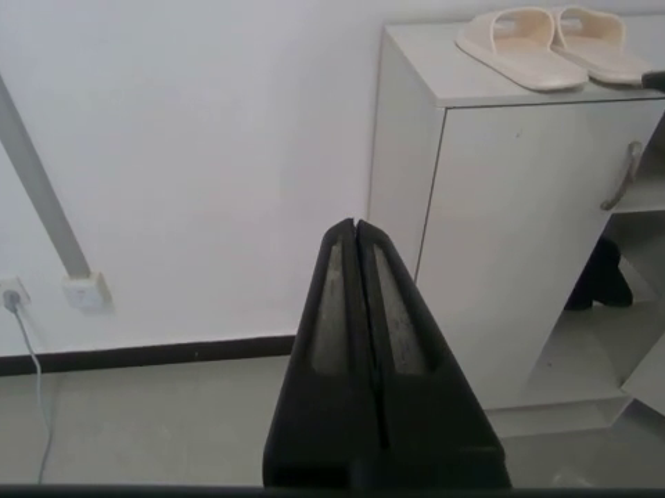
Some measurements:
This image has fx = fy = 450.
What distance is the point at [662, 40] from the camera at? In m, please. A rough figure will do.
0.52 m.
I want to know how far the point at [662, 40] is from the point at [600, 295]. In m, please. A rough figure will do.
0.36 m.
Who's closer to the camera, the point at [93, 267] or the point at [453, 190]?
The point at [453, 190].
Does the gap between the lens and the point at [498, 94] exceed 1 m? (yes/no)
No.
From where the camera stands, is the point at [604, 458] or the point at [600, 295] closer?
The point at [600, 295].
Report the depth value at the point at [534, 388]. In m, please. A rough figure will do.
0.79 m.
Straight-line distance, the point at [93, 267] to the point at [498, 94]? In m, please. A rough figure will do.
0.66 m.
